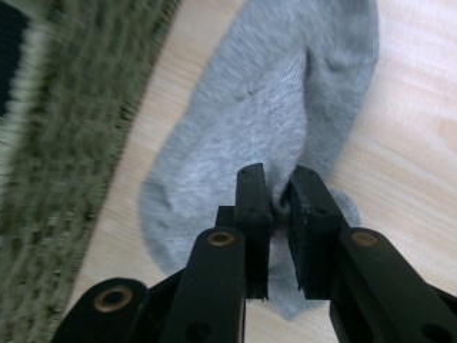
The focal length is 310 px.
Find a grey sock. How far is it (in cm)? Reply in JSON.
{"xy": [302, 29], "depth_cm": 12.4}
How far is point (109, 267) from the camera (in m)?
0.17
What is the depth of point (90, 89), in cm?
11.5
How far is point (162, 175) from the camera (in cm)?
15.2
